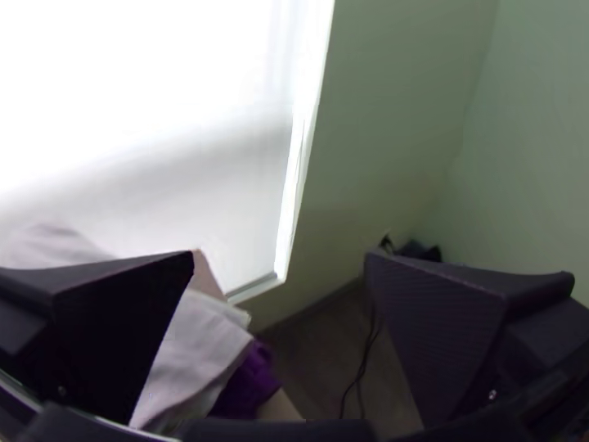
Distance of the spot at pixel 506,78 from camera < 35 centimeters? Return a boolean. false
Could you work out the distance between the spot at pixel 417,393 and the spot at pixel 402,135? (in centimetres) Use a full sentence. The estimated distance from the spot at pixel 402,135 to the spot at pixel 417,393 is 84.2 centimeters.
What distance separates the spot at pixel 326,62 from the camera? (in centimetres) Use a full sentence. Relative to the camera, the spot at pixel 326,62 sits at a depth of 46.2 centimeters.
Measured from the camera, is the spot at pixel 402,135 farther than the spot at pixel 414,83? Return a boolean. true
